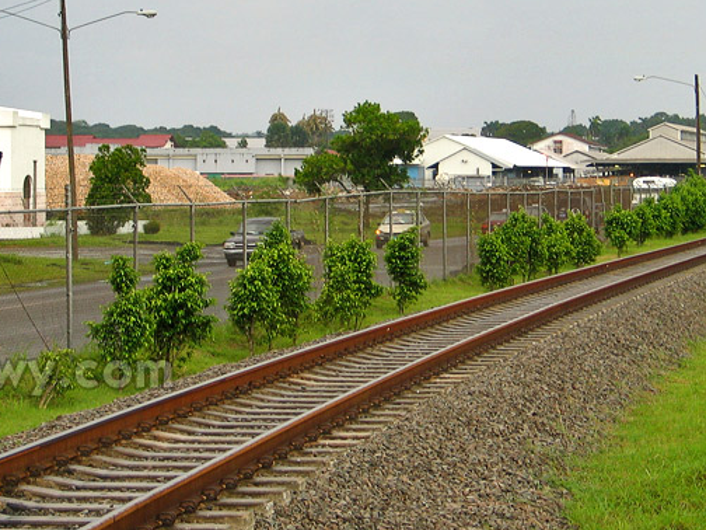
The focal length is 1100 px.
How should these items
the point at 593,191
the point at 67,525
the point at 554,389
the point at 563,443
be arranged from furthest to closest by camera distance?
the point at 593,191, the point at 554,389, the point at 563,443, the point at 67,525

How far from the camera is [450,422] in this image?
1071 centimetres

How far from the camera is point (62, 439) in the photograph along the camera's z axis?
9521 mm

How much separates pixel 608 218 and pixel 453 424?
1232 inches

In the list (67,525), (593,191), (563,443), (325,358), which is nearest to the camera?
(67,525)

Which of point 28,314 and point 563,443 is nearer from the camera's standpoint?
point 563,443

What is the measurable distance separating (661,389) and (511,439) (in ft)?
14.6

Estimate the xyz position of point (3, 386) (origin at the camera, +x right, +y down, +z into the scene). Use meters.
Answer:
(-4.41, 1.52, 14.24)

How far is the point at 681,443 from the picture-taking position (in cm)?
1057

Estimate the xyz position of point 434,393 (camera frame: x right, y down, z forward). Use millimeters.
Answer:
(958, 1491, 12916)

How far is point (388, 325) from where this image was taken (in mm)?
17892

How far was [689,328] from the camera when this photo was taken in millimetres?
19344

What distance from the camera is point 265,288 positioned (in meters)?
17.8

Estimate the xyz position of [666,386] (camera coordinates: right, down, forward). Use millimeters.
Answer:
(4115, 1593, 14438)

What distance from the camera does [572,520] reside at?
27.2ft

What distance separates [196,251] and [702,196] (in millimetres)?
42483

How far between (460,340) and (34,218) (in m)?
27.8

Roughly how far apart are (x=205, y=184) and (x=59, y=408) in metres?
67.5

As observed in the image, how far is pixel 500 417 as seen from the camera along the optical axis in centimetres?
1127

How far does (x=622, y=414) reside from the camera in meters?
12.4

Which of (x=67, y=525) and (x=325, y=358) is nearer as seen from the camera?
(x=67, y=525)

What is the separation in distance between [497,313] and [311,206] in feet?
50.2

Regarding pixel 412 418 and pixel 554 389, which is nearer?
pixel 412 418
